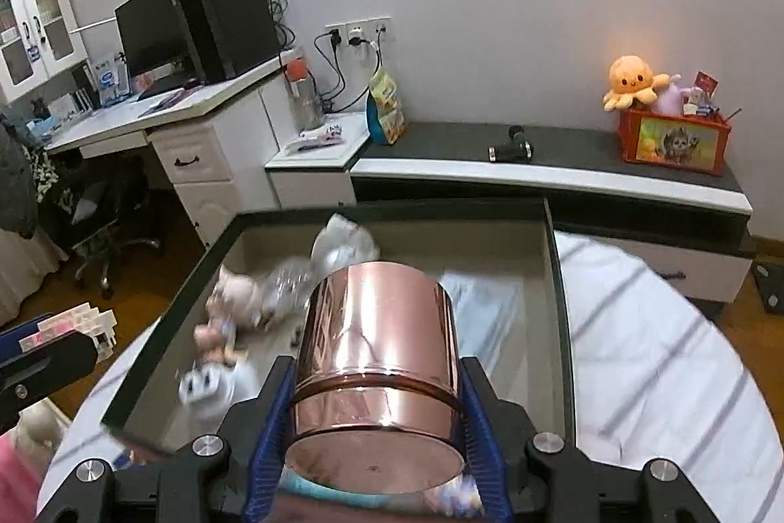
### If the dark monitor and the rose-gold cup were packed in a box in reverse order from how the photo shows them, which side would the rose-gold cup be on, right or left?
(1) left
(2) right
(1)

### Viewing this photo the right way up, on which side of the rose-gold cup does the black speaker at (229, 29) appear: left or right?
(1) right
(2) left
(2)

### If a gripper is opened to exactly fit the black speaker and then used on the rose-gold cup, would the opening be too narrow or too wide?
(1) too wide
(2) too narrow
(1)

### For a grab at the centre of this view, which way should the robot correct to get the dark monitor, right or left?
(1) right
(2) left
(2)

### When grasped by the same hand, would the black speaker stick out less far from the fingers than the rose-gold cup?
(1) yes
(2) no
(2)

### If the rose-gold cup were moved to exactly where the dark monitor is, would it look smaller in the photo?
(1) no
(2) yes
(2)

